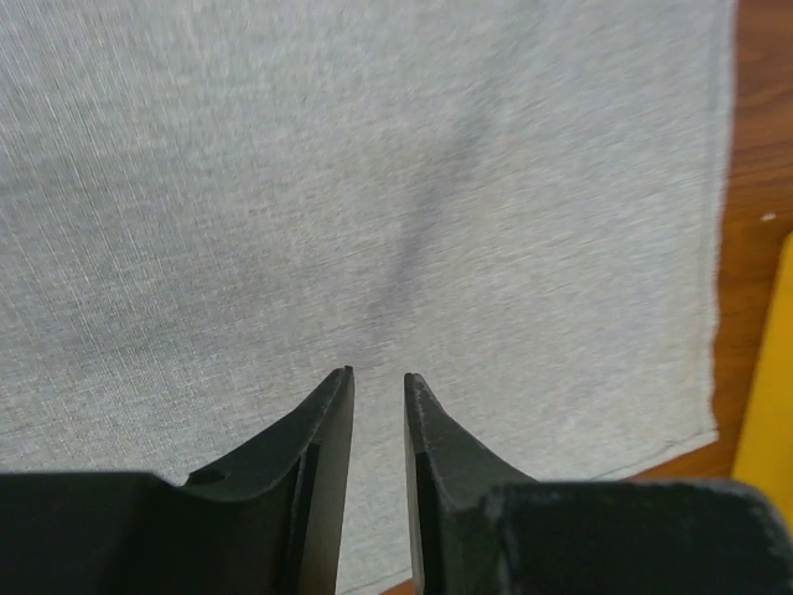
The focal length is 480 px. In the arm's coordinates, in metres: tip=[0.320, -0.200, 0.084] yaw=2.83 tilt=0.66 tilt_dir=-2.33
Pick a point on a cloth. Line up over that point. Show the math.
Cloth: pixel (260, 195)
Spot straight below the gripper: (333, 318)
Offset right in the image ≈ -0.027 m
Offset up in the image ≈ 0.053 m
Image right, in the arm's axes = (cos(yaw), sin(yaw)) = (cos(2.83), sin(2.83)) = (-0.952, 0.307)
Image up, in the arm's axes = (-sin(yaw), cos(yaw)) = (-0.307, -0.952)
Move = offset right × image right + offset up × image up = -0.027 × (-0.952, 0.307) + 0.053 × (-0.307, -0.952) = (0.009, -0.059) m
Target = tip + move = (0.320, -0.200) + (0.009, -0.059) = (0.329, -0.259) m
Distance to move = √(0.009² + (-0.059)²) = 0.060 m
Lined up before moving (within 0.02 m)? 0.060 ≥ 0.02, so no
